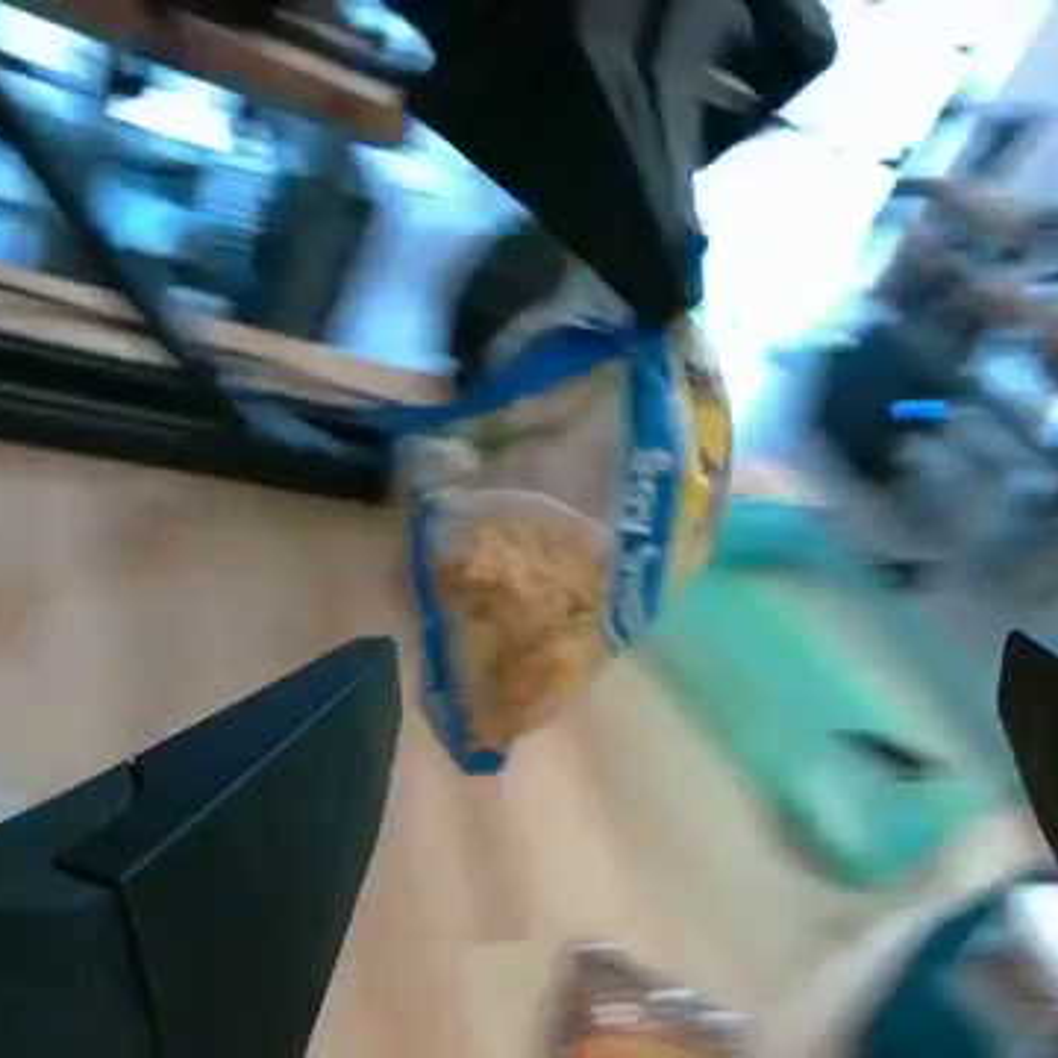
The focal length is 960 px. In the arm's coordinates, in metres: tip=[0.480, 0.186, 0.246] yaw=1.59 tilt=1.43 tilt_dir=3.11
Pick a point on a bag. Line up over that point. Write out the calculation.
Bag: pixel (568, 465)
Where the gripper would land: below the picture
Offset right in the picture: about -0.016 m
Offset up in the picture: about 0.088 m
Picture right, in the arm's axes = (cos(yaw), sin(yaw)) = (cos(1.59), sin(1.59)) = (-0.019, 1.000)
Picture up, in the arm's axes = (-sin(yaw), cos(yaw)) = (-1.000, -0.019)
Move = offset right * picture right + offset up * picture up = -0.016 * (-0.019, 1.000) + 0.088 * (-1.000, -0.019) = (-0.088, -0.018) m
Target = tip + move = (0.480, 0.186) + (-0.088, -0.018) = (0.392, 0.168) m
Length of the move = sqrt((-0.088)^2 + (-0.018)^2) = 0.090 m
Lined up before the move (within 0.02 m)? 0.090 >= 0.02, so no
